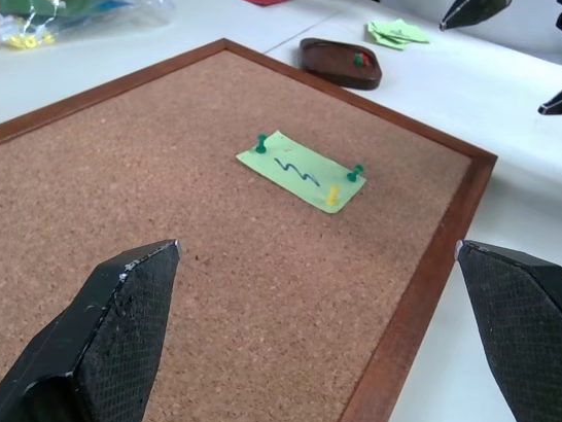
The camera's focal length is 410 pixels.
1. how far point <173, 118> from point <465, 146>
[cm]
24.3 cm
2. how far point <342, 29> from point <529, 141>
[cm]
28.4 cm
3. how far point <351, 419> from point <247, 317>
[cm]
6.6 cm
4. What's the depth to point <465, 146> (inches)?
13.6 in
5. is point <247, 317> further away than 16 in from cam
No
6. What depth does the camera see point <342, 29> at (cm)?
54.7 cm
